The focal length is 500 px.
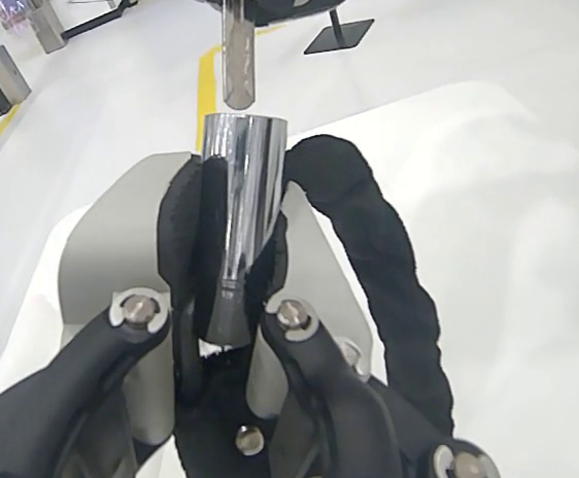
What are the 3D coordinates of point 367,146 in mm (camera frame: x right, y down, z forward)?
(88, -106, 588)

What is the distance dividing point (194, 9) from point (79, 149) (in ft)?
6.444

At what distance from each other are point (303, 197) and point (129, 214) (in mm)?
44

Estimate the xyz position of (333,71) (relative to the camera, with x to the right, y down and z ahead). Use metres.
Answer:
(0.198, -0.750, 2.241)

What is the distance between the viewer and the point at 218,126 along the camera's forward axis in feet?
0.355

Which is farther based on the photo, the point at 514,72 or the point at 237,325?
the point at 514,72

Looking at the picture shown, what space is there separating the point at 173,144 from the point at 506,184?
183.1cm

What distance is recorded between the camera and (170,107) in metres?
2.480

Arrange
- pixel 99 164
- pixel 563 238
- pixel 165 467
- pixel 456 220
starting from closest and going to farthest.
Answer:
pixel 165 467 → pixel 563 238 → pixel 456 220 → pixel 99 164

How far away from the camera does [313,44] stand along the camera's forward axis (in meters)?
2.538

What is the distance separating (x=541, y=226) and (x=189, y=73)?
102.96 inches

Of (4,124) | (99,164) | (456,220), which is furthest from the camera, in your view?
(4,124)

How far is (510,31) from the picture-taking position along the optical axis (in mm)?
2033

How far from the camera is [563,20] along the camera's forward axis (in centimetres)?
198.0

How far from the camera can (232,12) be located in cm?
10.7

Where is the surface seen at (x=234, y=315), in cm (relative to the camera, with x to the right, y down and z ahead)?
(-1.1, 1.6, 10.3)

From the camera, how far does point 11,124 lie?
320.7 cm

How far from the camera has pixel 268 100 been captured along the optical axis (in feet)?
7.324

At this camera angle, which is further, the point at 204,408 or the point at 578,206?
the point at 578,206

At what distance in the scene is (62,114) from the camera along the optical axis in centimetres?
295.8

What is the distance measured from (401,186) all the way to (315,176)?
413 millimetres

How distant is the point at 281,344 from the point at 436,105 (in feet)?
1.878
